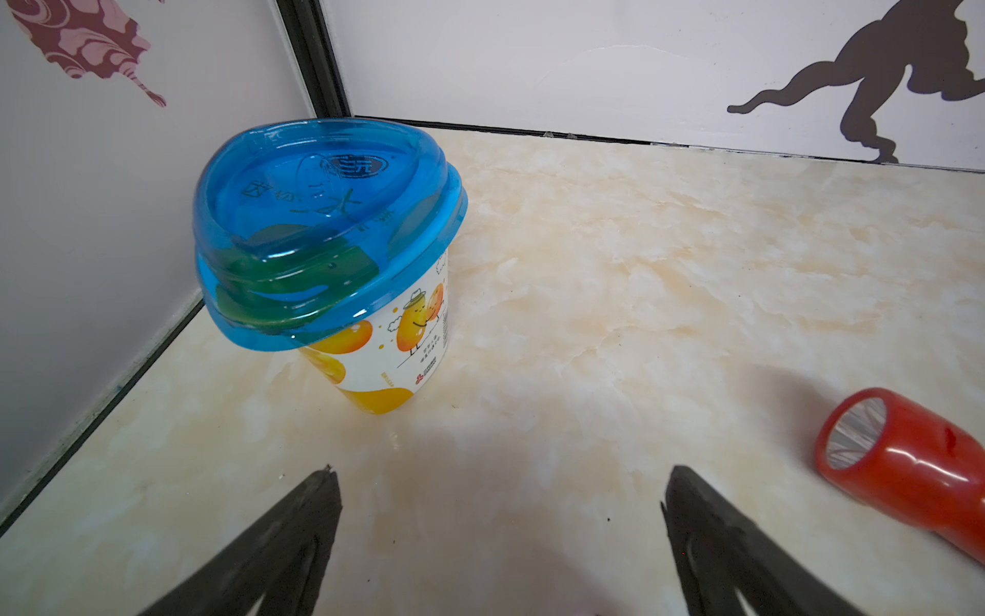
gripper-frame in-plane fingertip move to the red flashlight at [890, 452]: right: 15.5 cm and down: 2.4 cm
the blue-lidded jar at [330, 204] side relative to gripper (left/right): left
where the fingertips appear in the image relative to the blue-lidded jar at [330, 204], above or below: below
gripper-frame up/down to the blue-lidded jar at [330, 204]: up: 6.2 cm
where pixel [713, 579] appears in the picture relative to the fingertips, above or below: below
